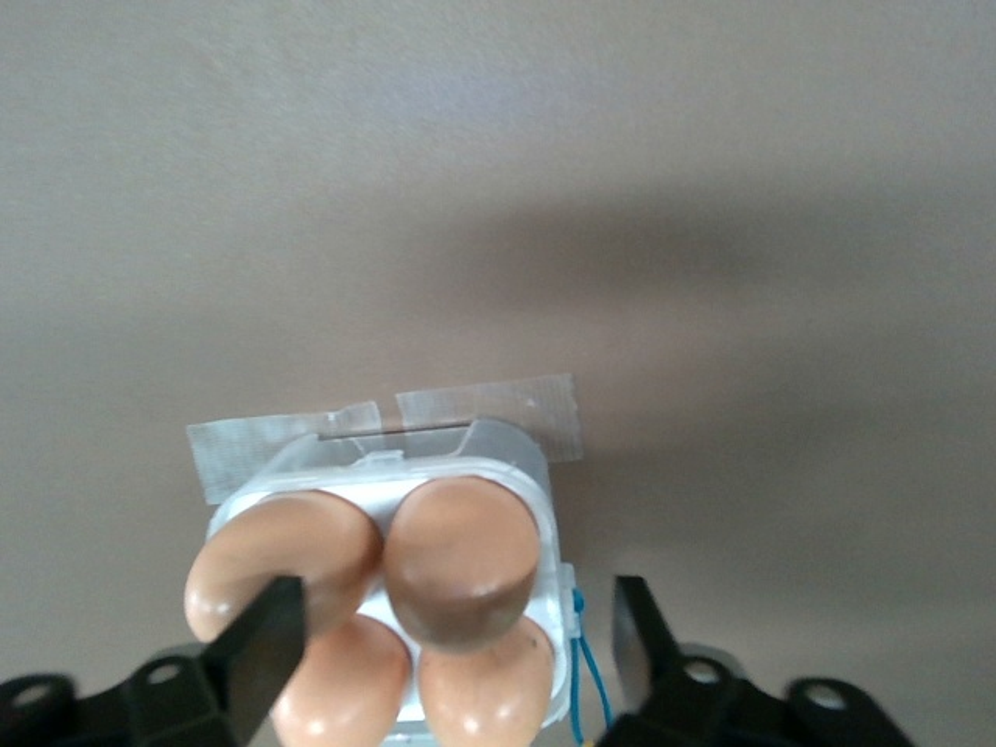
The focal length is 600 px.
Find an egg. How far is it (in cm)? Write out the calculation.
Pixel: (461, 548)
Opposite edges: (462, 476), (462, 651)
Size in pixels = 651 - 476 = 175 px
Real size ≈ 4.4 cm
Distance from the camera = focal length · real size / size in pixels = 600 · 4.4 / 175 = 15.1 cm
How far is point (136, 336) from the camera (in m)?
0.194
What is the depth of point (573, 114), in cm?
16.5
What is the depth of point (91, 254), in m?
0.186
